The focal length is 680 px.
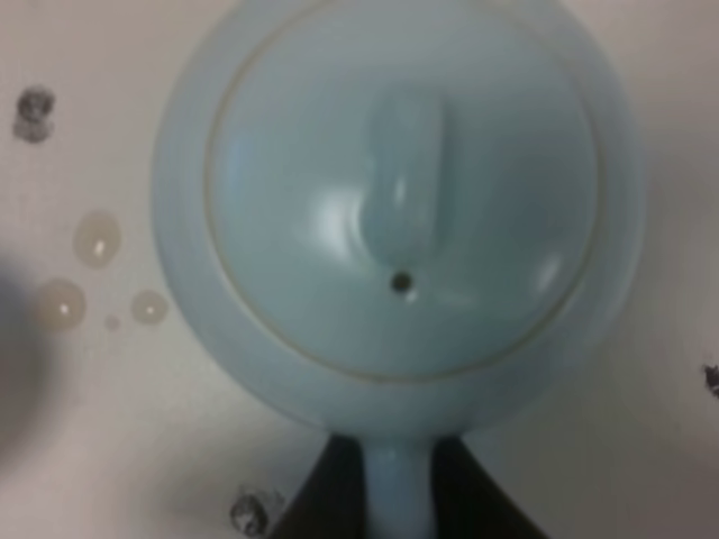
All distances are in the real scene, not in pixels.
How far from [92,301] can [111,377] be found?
1.8cm

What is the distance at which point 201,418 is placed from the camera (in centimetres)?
15.6

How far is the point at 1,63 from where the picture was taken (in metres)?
0.158

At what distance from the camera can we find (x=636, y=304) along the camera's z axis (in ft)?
0.510

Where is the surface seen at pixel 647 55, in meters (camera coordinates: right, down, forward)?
(0.065, -0.049, 0.157)

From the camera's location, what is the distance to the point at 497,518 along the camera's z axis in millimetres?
87

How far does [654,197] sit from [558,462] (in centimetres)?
6.4

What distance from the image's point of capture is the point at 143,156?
0.516ft

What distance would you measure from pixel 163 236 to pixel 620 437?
0.111m

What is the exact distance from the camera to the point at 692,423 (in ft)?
0.508

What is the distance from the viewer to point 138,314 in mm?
157

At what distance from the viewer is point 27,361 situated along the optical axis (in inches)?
6.17

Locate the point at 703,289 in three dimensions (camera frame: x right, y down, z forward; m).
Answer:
(0.077, 0.004, 0.155)

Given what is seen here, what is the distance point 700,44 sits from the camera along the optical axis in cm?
15.7

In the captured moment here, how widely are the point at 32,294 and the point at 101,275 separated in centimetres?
1.6

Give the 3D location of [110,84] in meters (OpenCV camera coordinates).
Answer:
(-0.058, -0.043, 0.158)

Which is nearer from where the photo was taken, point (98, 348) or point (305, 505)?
point (305, 505)

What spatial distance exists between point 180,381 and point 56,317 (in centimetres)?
3.2

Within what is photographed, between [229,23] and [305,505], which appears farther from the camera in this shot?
[229,23]

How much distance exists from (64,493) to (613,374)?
12.7 centimetres
